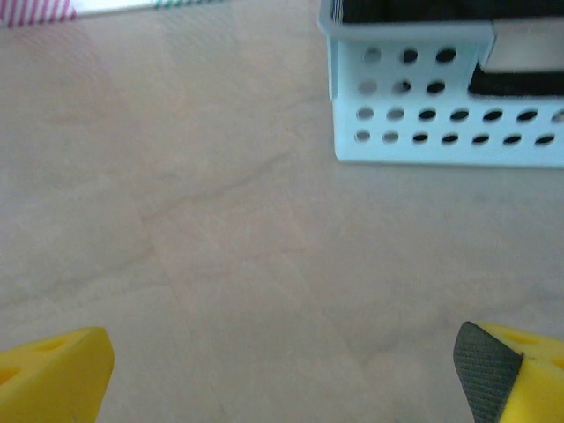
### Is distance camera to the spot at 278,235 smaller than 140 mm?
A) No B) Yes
A)

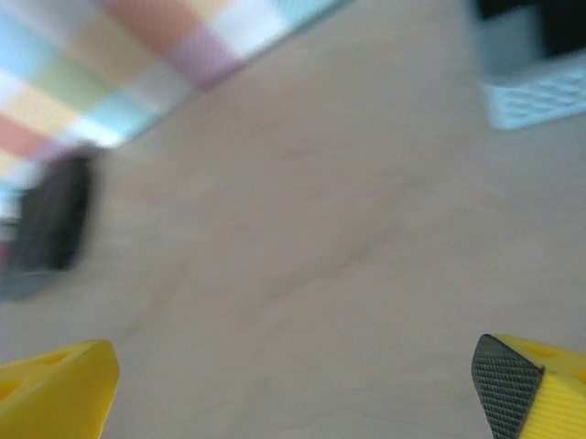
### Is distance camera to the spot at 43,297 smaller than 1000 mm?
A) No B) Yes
B)

